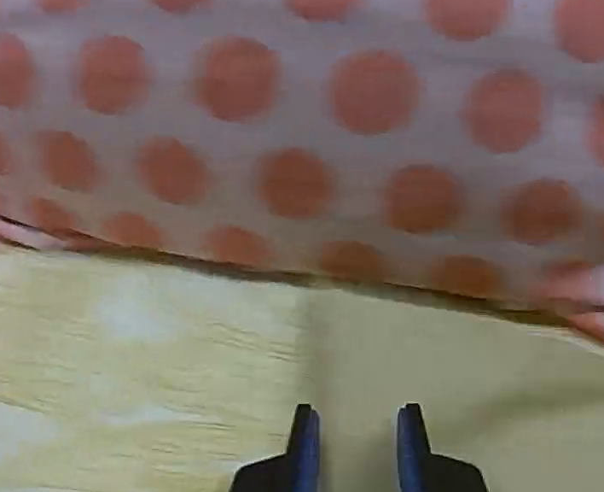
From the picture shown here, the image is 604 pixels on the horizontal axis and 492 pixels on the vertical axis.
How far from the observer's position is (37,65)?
0.558 feet

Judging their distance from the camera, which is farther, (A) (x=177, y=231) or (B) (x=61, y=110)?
(A) (x=177, y=231)

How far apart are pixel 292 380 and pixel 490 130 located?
0.11m

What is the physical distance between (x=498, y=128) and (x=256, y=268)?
10.8cm

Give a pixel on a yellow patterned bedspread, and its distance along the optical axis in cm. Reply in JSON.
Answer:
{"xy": [40, 419], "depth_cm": 16.1}

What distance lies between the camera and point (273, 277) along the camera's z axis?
0.21 metres

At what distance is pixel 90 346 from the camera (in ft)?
0.61

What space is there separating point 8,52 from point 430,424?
0.21m

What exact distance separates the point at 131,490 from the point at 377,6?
0.562 feet

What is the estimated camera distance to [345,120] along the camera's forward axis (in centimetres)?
17.2

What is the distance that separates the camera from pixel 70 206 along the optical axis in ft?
0.68

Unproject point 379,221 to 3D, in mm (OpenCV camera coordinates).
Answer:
(28, -9, 191)

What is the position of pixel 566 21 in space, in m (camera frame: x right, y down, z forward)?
(0.087, -0.079, 0.151)

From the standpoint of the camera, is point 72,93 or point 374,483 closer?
point 374,483

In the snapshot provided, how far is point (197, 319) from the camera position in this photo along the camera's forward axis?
19.7cm

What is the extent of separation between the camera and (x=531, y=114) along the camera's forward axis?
0.543 ft

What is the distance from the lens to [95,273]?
8.25 inches
